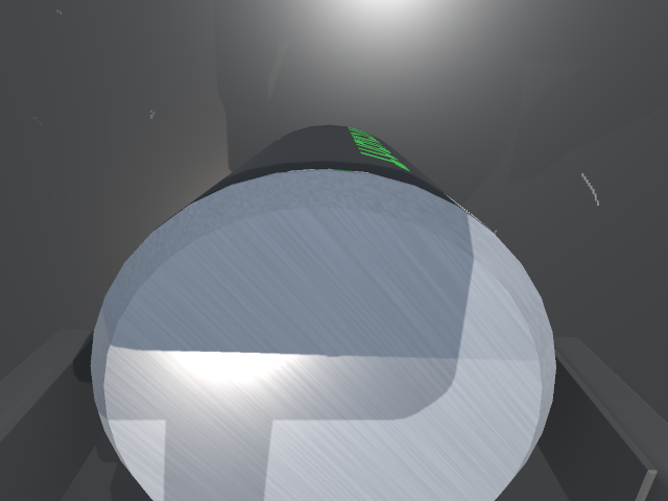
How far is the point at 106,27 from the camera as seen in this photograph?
14.6 cm

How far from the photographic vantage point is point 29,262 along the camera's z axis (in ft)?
0.573

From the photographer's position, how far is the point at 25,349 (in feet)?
0.617

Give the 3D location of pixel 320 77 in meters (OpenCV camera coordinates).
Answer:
(-0.005, -0.061, 0.151)

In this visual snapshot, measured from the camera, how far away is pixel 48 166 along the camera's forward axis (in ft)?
0.530

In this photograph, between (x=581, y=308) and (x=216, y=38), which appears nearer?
(x=216, y=38)

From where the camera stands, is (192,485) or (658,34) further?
(658,34)

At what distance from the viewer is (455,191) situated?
0.542 ft

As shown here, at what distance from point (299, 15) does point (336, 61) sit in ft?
0.063

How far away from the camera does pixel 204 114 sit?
0.155 m

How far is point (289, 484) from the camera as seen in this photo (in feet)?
0.229

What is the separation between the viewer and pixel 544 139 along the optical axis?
159mm

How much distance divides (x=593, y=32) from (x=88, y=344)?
0.176m

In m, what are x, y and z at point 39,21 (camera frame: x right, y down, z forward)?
(-0.100, -0.078, 0.145)

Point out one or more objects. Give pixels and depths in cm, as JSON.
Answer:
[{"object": "can", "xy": [324, 338], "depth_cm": 6.1}]

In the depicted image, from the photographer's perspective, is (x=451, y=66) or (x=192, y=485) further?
(x=451, y=66)

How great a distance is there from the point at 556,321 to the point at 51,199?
0.212 metres

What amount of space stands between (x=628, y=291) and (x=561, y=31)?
0.355ft
